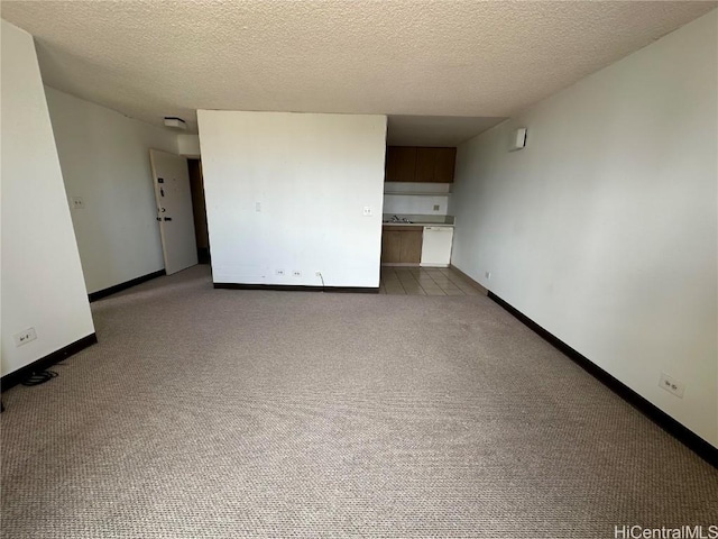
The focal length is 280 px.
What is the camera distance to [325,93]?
9.38ft

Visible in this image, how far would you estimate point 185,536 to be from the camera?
1113 millimetres

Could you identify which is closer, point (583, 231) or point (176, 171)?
point (583, 231)

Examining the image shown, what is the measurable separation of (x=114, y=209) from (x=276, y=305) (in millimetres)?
2584

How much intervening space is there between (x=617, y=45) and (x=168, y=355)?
399 cm

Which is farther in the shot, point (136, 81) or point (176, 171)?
point (176, 171)

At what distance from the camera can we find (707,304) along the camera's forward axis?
4.97 feet

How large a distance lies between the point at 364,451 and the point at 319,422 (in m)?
0.33

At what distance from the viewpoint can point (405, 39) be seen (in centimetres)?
184

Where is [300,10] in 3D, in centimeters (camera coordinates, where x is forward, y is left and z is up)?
(160, 33, 146)

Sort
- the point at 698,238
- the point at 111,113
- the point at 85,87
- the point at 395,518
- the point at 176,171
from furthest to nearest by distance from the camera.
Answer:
the point at 176,171 → the point at 111,113 → the point at 85,87 → the point at 698,238 → the point at 395,518

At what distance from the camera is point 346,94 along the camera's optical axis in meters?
2.88

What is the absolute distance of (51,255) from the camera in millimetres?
2090

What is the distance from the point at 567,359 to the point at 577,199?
1385 mm

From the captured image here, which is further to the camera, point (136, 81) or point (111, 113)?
point (111, 113)

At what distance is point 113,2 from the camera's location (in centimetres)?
156

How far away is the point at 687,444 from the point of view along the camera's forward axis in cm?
158

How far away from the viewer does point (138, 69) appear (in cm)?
238

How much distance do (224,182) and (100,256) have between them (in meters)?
1.81

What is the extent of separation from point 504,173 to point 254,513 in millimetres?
4129

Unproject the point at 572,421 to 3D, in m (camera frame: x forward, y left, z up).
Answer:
(1.74, -1.32, -0.94)

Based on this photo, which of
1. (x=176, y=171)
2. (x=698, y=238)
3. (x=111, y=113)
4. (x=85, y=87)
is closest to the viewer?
(x=698, y=238)

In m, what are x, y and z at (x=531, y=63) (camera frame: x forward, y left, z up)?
(2.12, -1.29, 1.55)
